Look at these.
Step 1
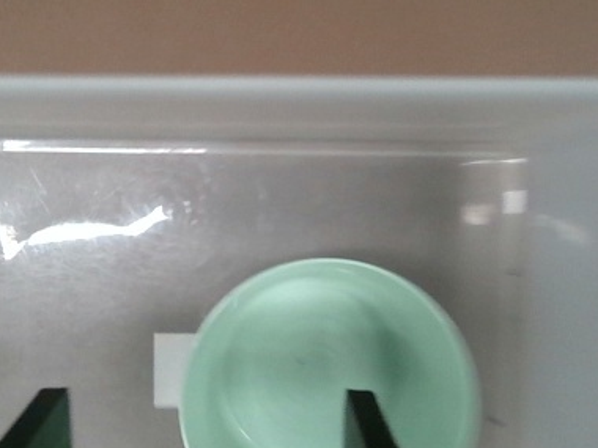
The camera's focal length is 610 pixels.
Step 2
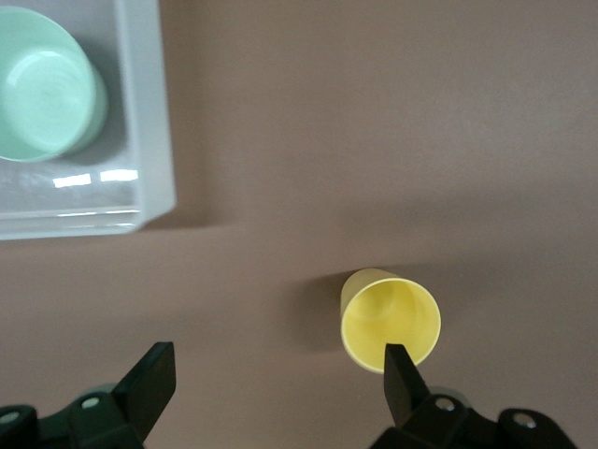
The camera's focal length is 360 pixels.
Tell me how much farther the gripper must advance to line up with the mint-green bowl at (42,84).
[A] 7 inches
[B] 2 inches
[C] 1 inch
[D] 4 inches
[A] 7 inches

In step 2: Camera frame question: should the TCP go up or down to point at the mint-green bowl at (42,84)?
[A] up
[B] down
[A] up

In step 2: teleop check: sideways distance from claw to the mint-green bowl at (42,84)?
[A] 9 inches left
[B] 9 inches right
[A] 9 inches left

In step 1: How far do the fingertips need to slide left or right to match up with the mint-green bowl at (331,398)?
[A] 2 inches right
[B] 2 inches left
[A] 2 inches right

